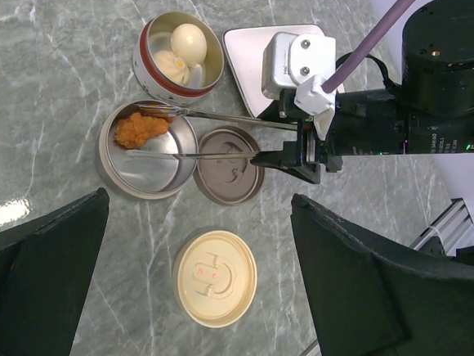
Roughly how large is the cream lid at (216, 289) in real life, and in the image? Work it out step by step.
Actual span: about 11.6 cm
Opposite edges: (209, 231), (222, 326)
Span in pixels = sqrt((222 - 209)^2 + (326 - 231)^2) = 96 px
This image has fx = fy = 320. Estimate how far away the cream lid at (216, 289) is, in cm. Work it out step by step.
Distance from the camera = focal length * actual span / span in pixels = 320 * 11.6 / 96 = 38.7 cm
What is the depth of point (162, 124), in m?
0.398
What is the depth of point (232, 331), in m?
0.418
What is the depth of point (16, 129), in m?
0.342
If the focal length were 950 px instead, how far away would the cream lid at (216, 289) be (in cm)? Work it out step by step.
Distance from the camera = focal length * actual span / span in pixels = 950 * 11.6 / 96 = 114.8 cm
